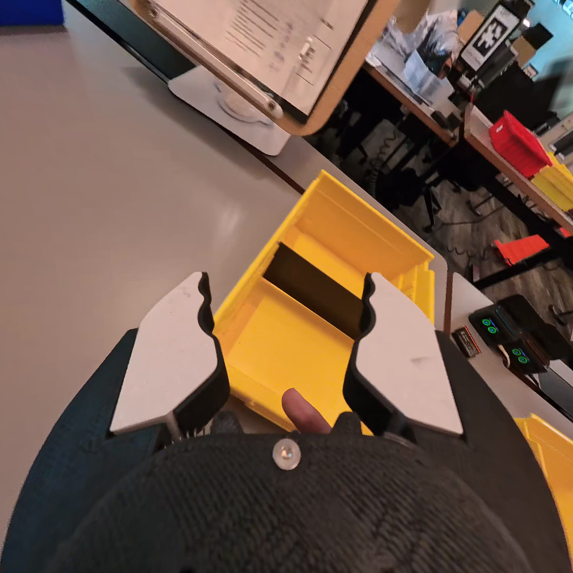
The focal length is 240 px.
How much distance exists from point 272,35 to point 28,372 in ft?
1.56

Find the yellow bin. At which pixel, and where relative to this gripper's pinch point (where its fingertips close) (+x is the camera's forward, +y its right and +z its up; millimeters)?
(366, 223), offset (221, 121, 88)

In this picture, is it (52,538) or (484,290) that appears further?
(484,290)

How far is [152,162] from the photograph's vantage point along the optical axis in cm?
34.5

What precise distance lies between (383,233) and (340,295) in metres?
0.14

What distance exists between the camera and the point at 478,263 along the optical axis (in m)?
2.41

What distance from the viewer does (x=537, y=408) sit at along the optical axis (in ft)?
1.60

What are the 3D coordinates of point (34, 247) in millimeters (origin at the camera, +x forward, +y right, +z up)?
(236, -247, 38)

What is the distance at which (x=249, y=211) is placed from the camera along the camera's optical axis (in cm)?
38.4

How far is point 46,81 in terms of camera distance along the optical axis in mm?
328

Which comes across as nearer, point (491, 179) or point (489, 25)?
point (491, 179)

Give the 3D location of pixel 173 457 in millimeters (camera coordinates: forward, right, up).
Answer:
(49, -23, -35)

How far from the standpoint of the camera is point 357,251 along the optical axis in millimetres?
403

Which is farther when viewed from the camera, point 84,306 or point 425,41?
point 425,41

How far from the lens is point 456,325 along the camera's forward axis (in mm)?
496

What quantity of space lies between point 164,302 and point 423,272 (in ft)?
1.18

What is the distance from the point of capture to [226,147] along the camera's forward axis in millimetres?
430

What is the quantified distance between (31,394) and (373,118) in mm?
2026
